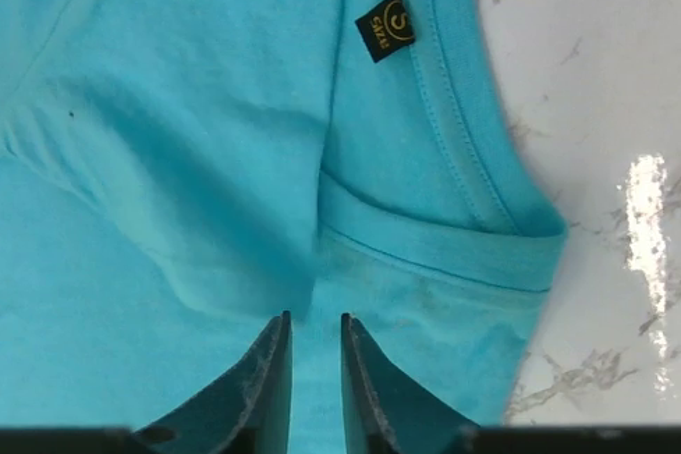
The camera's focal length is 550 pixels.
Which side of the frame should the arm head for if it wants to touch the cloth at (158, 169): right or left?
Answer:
Left.
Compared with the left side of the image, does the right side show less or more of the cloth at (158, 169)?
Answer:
Less.
